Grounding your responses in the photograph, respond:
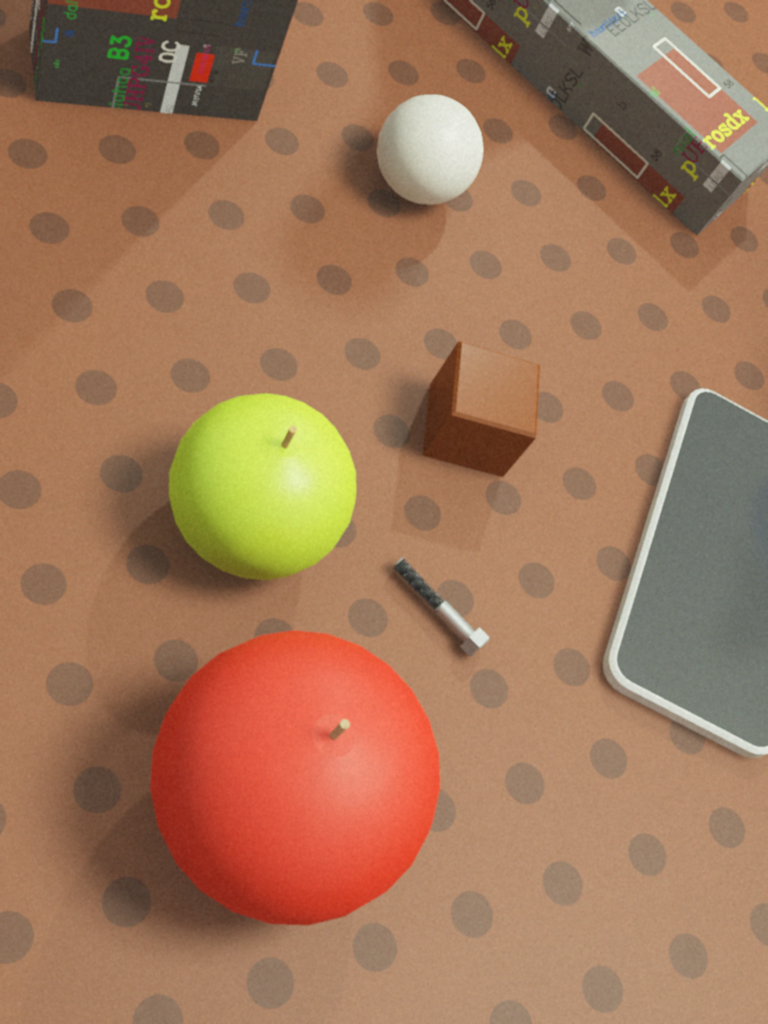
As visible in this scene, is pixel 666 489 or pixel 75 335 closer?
pixel 75 335

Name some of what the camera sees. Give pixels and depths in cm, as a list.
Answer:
- block (482, 410): 46.5 cm

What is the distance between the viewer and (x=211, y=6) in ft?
1.563

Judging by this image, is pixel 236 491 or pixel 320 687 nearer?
pixel 320 687

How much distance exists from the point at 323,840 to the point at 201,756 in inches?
1.53

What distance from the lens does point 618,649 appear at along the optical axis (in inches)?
18.40

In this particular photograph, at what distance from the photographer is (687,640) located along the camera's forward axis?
18.85 inches

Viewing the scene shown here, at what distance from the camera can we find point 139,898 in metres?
0.385

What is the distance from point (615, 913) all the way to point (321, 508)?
0.166 m

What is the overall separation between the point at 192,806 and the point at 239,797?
0.049ft

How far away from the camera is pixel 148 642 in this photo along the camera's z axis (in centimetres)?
42.1

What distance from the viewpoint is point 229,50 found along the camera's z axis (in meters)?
0.497

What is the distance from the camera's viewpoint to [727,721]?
0.468m

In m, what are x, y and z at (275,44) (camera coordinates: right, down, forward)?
(-0.041, -0.178, 0.498)

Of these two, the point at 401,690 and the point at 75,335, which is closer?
the point at 401,690

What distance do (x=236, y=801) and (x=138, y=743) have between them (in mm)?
77

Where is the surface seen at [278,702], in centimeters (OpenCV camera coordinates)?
(-2.8, 5.0, 34.7)

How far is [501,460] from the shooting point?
484mm
